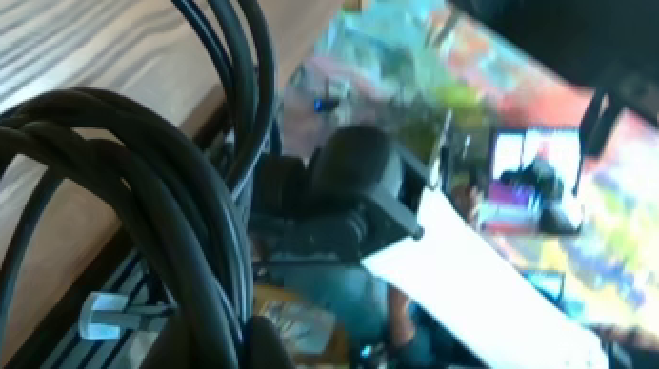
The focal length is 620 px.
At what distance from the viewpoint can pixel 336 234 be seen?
0.403m

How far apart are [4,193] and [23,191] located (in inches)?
0.55

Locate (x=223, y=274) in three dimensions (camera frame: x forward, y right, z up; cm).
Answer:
(8.7, -1.5, -1.3)

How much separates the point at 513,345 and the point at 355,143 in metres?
0.177

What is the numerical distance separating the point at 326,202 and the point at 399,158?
60mm

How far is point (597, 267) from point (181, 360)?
2823 mm

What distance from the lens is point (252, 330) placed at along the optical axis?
0.284 ft

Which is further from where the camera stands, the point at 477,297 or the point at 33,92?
the point at 477,297

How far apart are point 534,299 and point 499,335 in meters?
0.035

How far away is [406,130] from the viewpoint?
8.935ft

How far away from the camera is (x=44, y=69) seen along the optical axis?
11.79 inches

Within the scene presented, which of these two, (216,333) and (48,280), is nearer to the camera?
(216,333)

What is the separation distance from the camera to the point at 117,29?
355 millimetres

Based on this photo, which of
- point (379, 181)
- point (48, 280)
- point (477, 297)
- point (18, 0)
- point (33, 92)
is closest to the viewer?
point (18, 0)

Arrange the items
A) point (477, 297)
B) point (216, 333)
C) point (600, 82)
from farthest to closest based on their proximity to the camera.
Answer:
point (477, 297)
point (600, 82)
point (216, 333)

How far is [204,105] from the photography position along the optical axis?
19.14 inches

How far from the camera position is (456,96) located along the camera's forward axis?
265.9cm

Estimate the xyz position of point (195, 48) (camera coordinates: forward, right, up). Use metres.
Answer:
(0.453, -0.102, 0.103)

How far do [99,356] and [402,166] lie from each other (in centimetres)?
22.7

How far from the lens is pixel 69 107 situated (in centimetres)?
10.1

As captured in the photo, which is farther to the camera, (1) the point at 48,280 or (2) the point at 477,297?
(2) the point at 477,297

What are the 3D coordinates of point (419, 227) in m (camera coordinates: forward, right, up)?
(0.409, 0.055, -0.026)

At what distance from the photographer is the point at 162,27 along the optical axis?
40.5 cm
